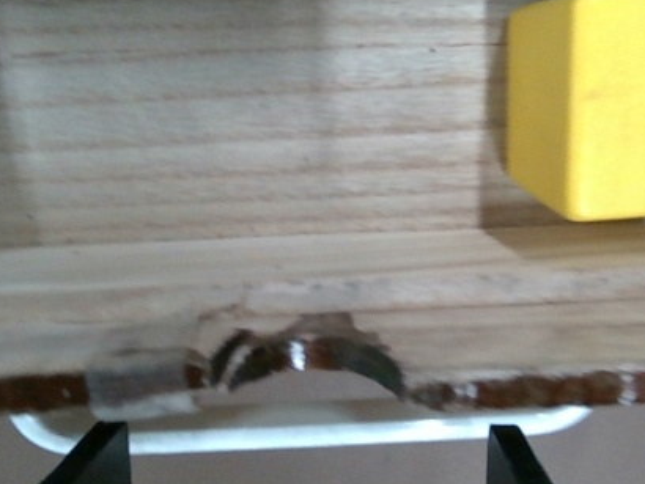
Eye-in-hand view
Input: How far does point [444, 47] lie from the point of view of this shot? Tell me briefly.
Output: 6.8 in from the camera.
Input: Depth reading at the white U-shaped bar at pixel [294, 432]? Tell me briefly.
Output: The depth is 6.8 in.
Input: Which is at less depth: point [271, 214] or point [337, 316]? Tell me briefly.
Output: Looks like point [337, 316].
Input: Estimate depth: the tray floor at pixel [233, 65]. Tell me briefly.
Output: 6.9 in, roughly.
